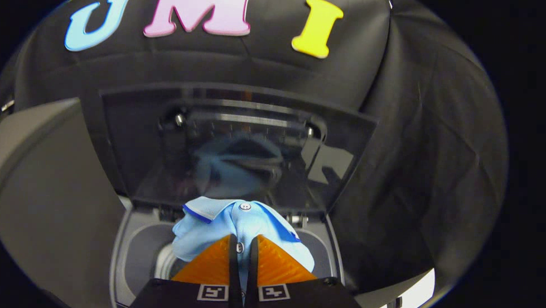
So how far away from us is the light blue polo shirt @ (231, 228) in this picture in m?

0.136 m.

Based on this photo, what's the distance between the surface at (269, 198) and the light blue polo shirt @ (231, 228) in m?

0.143 m.

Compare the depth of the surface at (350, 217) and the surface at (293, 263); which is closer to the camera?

The surface at (293, 263).

